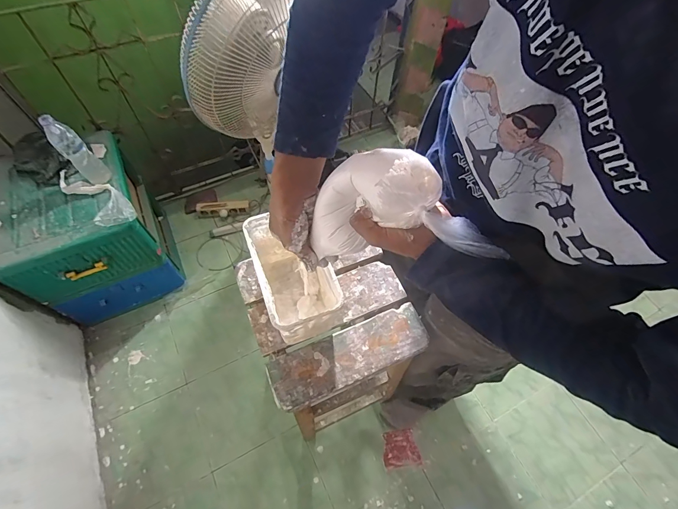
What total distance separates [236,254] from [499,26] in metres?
1.375

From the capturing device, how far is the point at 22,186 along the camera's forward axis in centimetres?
101.1

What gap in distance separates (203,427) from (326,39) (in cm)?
121.4

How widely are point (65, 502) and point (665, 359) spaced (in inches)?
50.67

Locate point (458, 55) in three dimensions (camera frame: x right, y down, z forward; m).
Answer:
(0.640, -1.073, 1.832)

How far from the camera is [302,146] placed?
385mm

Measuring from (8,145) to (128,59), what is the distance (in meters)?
0.455

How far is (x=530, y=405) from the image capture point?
1225 millimetres

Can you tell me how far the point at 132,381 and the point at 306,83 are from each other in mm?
1244

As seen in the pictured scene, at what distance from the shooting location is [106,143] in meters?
1.178

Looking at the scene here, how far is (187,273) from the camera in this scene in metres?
1.417

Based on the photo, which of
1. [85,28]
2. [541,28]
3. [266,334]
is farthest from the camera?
[85,28]

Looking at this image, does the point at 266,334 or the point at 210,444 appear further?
the point at 210,444

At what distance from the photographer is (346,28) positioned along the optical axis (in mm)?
358

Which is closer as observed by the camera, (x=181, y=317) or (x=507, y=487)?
(x=507, y=487)

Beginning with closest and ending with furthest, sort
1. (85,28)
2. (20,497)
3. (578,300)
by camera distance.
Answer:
(578,300) → (20,497) → (85,28)

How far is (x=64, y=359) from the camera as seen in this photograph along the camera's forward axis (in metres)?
1.112

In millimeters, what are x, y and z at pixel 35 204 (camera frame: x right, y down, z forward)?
(-885, -145, 994)

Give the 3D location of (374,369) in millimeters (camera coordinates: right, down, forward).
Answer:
(62, 198, 591)

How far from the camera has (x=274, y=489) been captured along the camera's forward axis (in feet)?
3.550

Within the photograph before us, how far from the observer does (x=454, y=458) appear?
1.141 metres

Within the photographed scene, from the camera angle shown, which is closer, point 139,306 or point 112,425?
point 112,425

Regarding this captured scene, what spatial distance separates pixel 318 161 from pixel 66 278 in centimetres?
102.1
